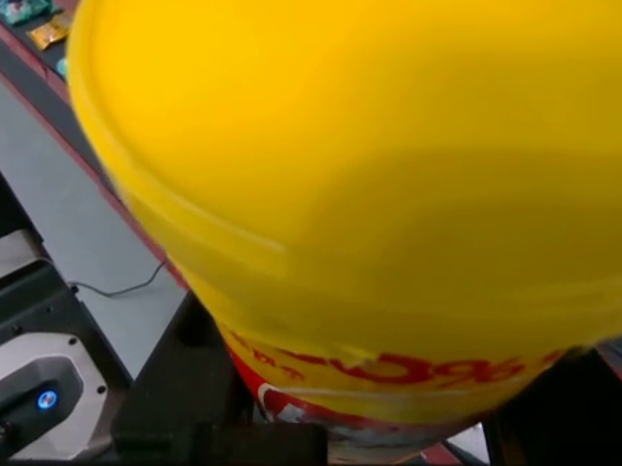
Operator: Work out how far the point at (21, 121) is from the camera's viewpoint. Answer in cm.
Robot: Roughly 177.5 cm from the viewpoint.
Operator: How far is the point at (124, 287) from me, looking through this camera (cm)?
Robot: I'd estimate 137.0 cm.
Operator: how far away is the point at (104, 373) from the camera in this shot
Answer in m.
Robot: Somewhere near 0.421 m.
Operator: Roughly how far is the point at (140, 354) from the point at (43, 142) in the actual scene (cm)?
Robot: Around 96.3 cm.
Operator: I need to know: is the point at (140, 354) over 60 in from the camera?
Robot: no
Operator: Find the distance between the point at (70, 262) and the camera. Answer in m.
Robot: Close to 1.433 m.
